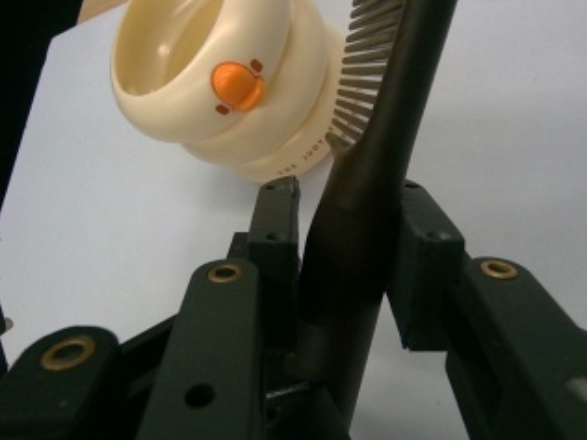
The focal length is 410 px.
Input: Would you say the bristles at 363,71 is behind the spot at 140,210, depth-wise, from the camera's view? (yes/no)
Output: No.
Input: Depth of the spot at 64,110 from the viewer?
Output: 46 cm.
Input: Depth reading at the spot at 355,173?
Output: 8 cm.
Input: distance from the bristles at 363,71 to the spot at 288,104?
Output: 11 cm.
